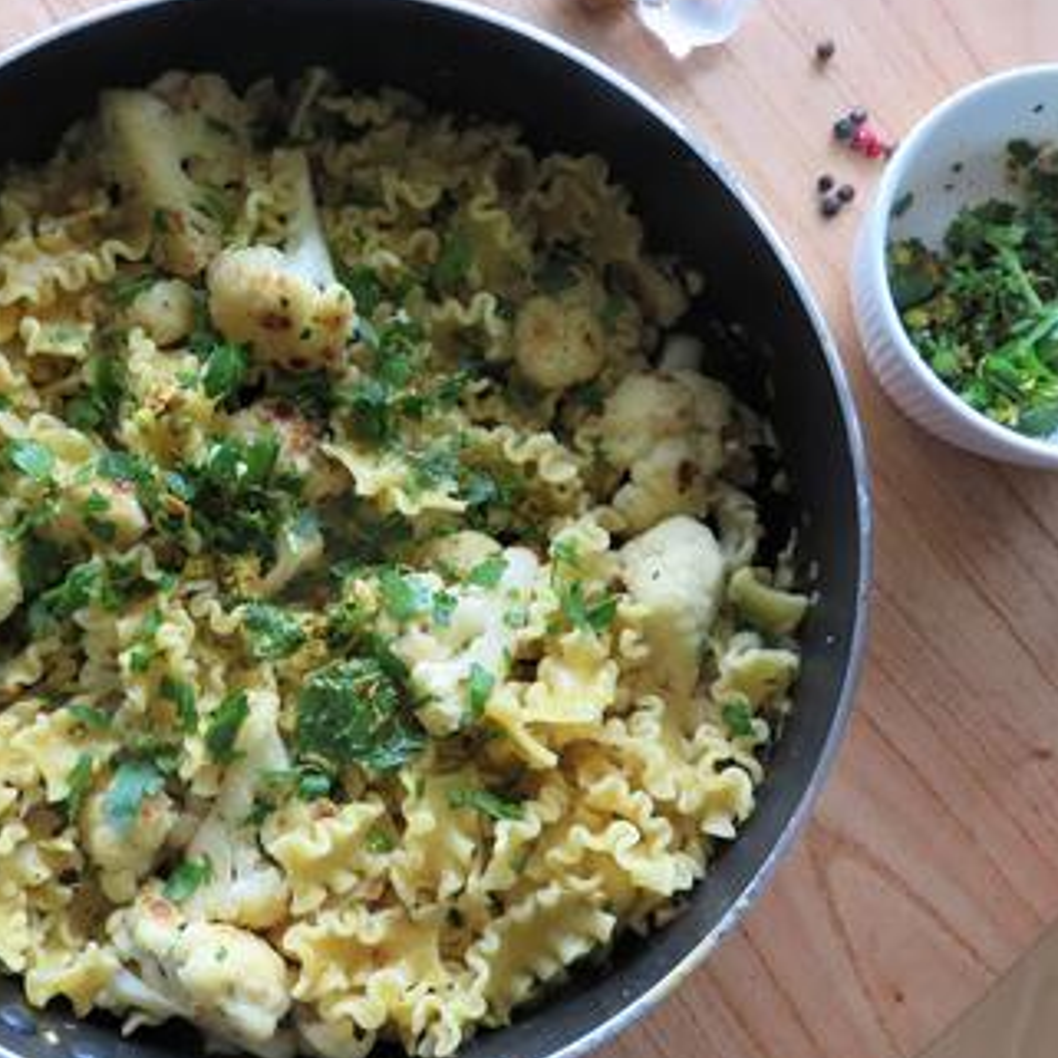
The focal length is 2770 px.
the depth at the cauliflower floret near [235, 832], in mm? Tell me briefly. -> Looks like 704 millimetres.
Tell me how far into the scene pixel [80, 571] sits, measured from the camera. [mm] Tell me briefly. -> Maybe 704 millimetres.
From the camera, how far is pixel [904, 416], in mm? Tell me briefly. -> Somewhere near 737 millimetres.
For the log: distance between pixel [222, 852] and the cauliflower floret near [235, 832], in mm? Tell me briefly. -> Close to 6 millimetres.
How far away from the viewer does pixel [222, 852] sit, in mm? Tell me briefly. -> It's roughly 703 millimetres from the lens.
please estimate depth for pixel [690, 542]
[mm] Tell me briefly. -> That's 714 millimetres.
